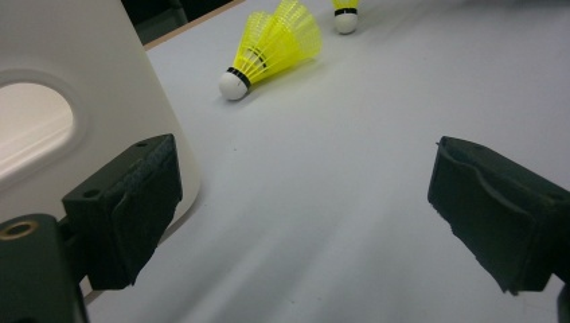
Query: What's the depth to the surface at (221, 47)?
Result: approximately 15.4 inches
Query: Estimate how far from the lens the white handled bin seen at (81, 66) is.
Result: approximately 4.7 inches
Query: Give me the direct distance from the surface at (523, 98) to the white handled bin seen at (81, 66).
Result: approximately 10.9 inches
Query: which is deeper the surface at (531, 38) or the surface at (355, 181)
Result: the surface at (531, 38)
Query: Compare the surface at (210, 104) with the surface at (166, 42): which one is closer to the camera?
Result: the surface at (210, 104)
Query: How far off is the surface at (223, 256) from whoever took this picture?
Result: approximately 6.4 inches
Query: How distant is the surface at (531, 38) from the surface at (221, 47)?
Result: approximately 13.4 inches
Query: The surface at (523, 98) — depth?
Result: approximately 8.4 inches
